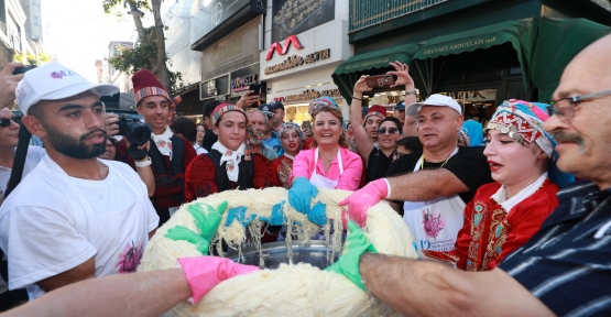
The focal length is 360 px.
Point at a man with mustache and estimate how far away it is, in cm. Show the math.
Location: (429, 176)
Edges: (416, 249), (451, 99)
Apparent size = sqrt((451 - 416)**2 + (249 - 99)**2) = 154 px
Physical size ~ 66.8 cm
Distance = focal length * physical size / apparent size = 360 * 66.8 / 154 = 156.2 cm
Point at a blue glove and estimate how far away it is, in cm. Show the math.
Location: (302, 195)
Edges: (299, 211), (304, 177)
Apparent size = sqrt((304 - 299)**2 + (211 - 177)**2) = 34 px
Physical size ~ 13.5 cm
Distance = focal length * physical size / apparent size = 360 * 13.5 / 34 = 142.9 cm
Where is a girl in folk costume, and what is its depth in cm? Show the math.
Location: (510, 190)
Edges: (479, 270), (538, 105)
Apparent size = sqrt((538 - 479)**2 + (270 - 105)**2) = 175 px
Physical size ~ 61.5 cm
Distance = focal length * physical size / apparent size = 360 * 61.5 / 175 = 126.5 cm
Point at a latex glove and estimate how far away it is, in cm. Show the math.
Location: (210, 273)
Edges: (186, 276), (260, 269)
Apparent size = sqrt((260 - 186)**2 + (276 - 269)**2) = 74 px
Physical size ~ 18.0 cm
Distance = focal length * physical size / apparent size = 360 * 18.0 / 74 = 87.6 cm
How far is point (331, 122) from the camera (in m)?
2.04
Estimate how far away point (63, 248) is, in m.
1.02
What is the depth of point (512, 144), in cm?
125.8
